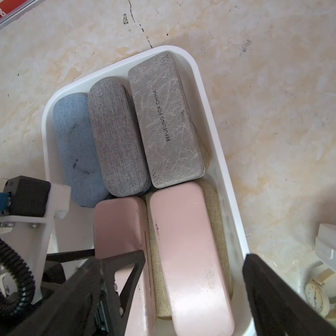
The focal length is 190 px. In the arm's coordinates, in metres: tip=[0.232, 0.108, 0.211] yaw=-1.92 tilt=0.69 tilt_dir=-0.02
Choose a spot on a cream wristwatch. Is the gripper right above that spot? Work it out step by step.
Cream wristwatch: at (316, 293)
Spot straight below the gripper: (200, 232)
Error right in the image ≈ 0.135 m
Error up in the image ≈ -0.070 m
Image right, in the arm's axes = (cos(yaw), sin(yaw)) = (cos(-1.92), sin(-1.92)) = (-0.342, -0.940)
Image up, in the arm's axes = (-sin(yaw), cos(yaw)) = (0.940, -0.342)
Move = error right · image right + error up · image up = 0.135 · (-0.342, -0.940) + (-0.070) · (0.940, -0.342) = (-0.112, -0.103) m
New position = tip + move = (0.232, 0.108) + (-0.112, -0.103) = (0.120, 0.005) m
Length of the move = √((-0.112)² + (-0.103)²) = 0.152 m
Lined up (within 0.02 m)? 0.152 ≥ 0.02, so no
